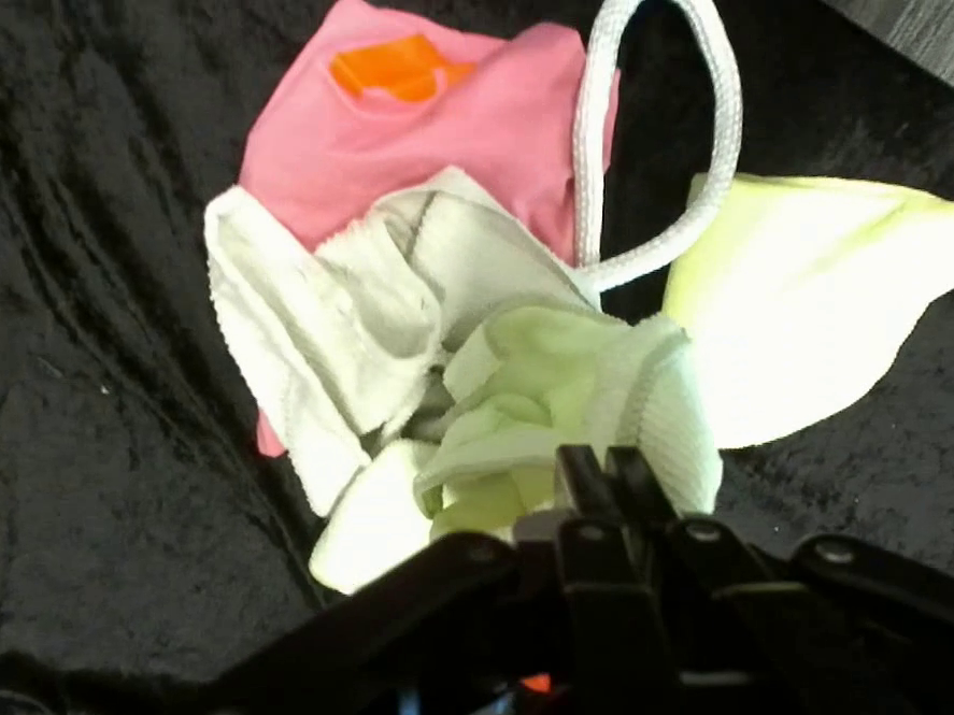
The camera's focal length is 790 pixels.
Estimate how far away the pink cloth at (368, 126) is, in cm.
35.6
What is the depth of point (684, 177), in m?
0.437
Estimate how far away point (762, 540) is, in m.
0.544
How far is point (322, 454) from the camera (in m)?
0.401
